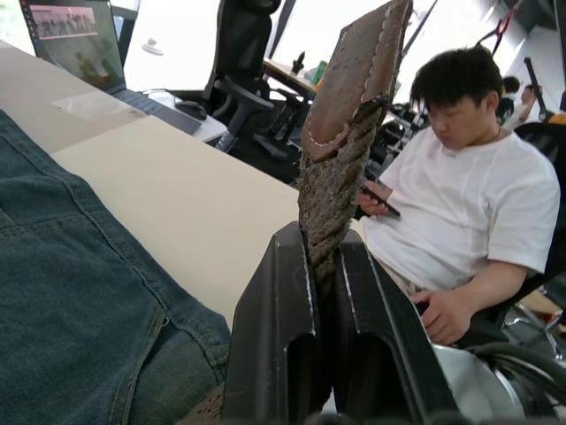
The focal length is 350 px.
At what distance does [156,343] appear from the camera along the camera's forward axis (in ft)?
0.78

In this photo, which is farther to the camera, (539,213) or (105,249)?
(539,213)

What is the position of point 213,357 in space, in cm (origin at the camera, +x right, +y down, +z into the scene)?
(-4.7, 9.8, 23.5)

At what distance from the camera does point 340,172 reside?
0.238 ft

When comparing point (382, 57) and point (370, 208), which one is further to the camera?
point (370, 208)

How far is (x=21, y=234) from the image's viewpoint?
0.27 meters

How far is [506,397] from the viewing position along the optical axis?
18.9cm

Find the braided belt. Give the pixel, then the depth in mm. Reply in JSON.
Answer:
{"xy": [341, 167], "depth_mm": 73}

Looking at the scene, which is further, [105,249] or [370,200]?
[370,200]

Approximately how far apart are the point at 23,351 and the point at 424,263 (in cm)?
90.6

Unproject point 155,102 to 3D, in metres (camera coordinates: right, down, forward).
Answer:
(-0.405, -0.353, 1.098)

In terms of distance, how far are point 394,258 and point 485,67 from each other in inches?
21.36

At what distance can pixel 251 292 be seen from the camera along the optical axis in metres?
0.07

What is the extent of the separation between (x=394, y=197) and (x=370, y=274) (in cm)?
106.3

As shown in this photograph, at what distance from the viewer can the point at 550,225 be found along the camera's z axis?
825 millimetres

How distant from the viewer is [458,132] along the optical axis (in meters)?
0.95

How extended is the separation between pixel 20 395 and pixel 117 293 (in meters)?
0.09

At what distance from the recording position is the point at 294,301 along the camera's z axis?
0.204 feet
